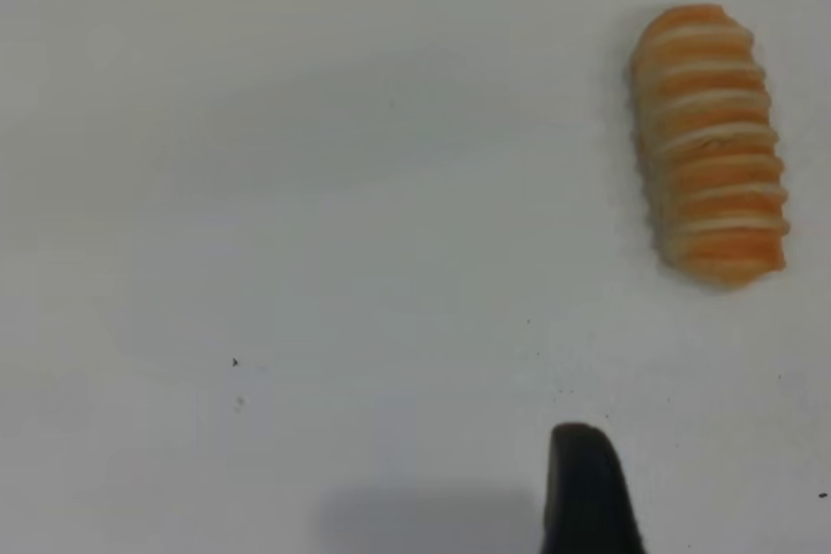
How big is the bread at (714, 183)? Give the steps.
True size ≈ 13.7 cm
Opposite edges: (685, 5), (731, 285)
Size in the image = √((731 − 685)² + (285 − 5)²) = 284 px
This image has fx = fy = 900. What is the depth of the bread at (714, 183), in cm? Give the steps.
Depth = focal length × true size ÷ size in the image = 900 × 13.7 ÷ 284 = 43.4 cm
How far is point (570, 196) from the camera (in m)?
0.460
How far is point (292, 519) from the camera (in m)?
0.427
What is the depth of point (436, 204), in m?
0.462
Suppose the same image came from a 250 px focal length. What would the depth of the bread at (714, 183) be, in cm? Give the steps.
Depth = focal length × true size ÷ size in the image = 250 × 13.7 ÷ 284 = 12.1 cm
